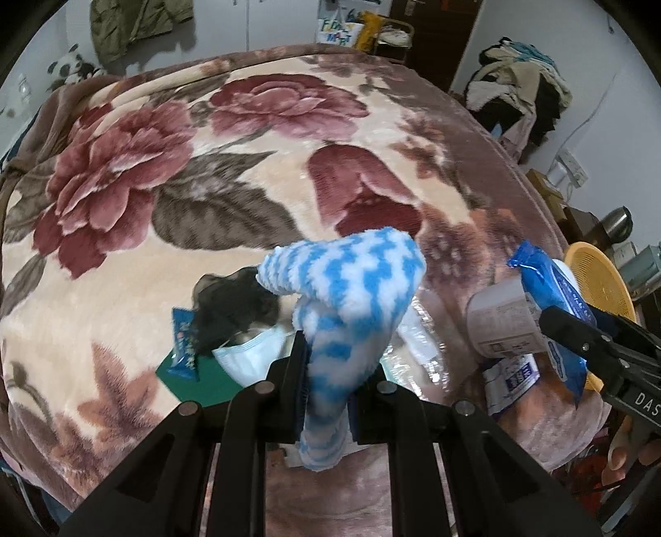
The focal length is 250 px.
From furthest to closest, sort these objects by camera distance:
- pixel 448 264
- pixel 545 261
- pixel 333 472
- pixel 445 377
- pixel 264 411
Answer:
pixel 448 264 > pixel 445 377 > pixel 333 472 > pixel 545 261 > pixel 264 411

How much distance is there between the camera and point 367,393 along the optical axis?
0.257 feet

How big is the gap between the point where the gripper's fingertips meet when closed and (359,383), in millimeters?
49

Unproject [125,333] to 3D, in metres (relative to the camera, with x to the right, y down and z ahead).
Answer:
(-0.265, 0.074, 0.246)

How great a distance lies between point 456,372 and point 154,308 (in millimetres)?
385

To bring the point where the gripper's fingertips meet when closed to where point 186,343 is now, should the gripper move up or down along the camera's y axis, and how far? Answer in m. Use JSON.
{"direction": "down", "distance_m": 0.036}

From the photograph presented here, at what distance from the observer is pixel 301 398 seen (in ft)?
0.250

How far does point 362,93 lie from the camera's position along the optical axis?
0.576 metres

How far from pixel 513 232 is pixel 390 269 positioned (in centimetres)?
44.8

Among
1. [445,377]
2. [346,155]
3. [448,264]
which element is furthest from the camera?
[346,155]

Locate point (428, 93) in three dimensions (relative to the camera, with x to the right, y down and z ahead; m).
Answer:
(0.331, -0.613, 0.650)

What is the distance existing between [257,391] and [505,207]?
54.2cm

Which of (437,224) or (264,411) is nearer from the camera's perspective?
(264,411)

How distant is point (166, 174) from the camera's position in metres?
0.384

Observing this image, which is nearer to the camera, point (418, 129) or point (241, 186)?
point (241, 186)

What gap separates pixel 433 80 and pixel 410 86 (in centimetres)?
163.6

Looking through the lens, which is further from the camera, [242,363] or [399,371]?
[399,371]

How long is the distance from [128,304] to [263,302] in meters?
0.207

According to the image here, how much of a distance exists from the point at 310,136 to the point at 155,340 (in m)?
0.448

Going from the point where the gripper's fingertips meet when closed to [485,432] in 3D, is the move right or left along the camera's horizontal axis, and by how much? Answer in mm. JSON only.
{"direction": "right", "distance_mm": 44}

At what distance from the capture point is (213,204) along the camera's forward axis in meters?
0.360

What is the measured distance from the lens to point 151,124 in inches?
18.51

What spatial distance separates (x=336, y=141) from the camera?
453 millimetres

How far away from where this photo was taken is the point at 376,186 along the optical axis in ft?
1.308

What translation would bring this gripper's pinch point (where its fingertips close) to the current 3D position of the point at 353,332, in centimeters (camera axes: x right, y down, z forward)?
(0.8, -1.7, -5.2)

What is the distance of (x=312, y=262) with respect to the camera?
99 mm

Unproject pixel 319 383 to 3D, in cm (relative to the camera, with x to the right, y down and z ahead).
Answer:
(-0.4, 3.7, 8.3)
